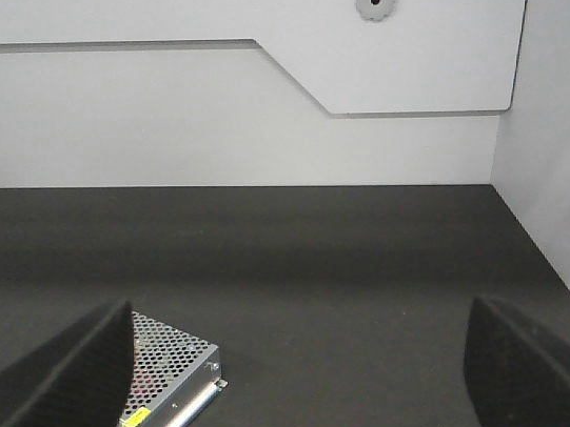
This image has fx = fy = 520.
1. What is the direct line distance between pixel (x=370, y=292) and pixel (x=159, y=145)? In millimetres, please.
448 mm.
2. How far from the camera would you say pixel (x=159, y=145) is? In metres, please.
0.854 m.
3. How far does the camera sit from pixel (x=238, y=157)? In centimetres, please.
85.2 cm.
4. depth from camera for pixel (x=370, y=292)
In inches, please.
23.1 in.
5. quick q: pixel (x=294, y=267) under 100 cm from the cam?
Yes.
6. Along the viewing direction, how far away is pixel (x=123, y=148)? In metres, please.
0.860 m.
